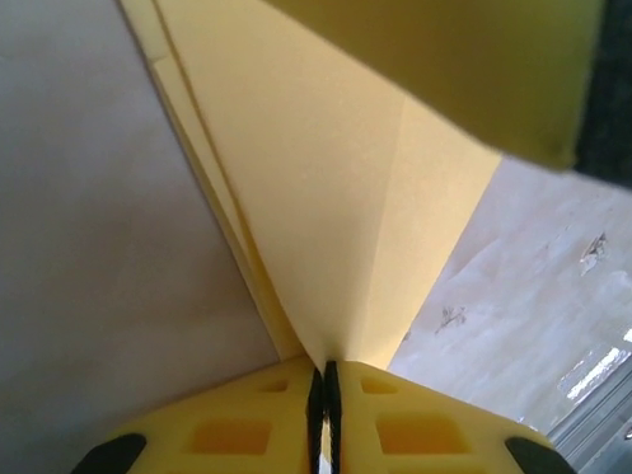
**Question:** What planar nudge makes the fingers point straight at the paper sheet near <345, 191>?
[A] right: 3 mm, then down: 39 mm [B] right: 3 mm, then up: 39 mm
**Answer:** B

**Question:** What's the z-distance of the paper sheet near <345, 191> from the camera?
[A] 171 mm [B] 79 mm
**Answer:** B

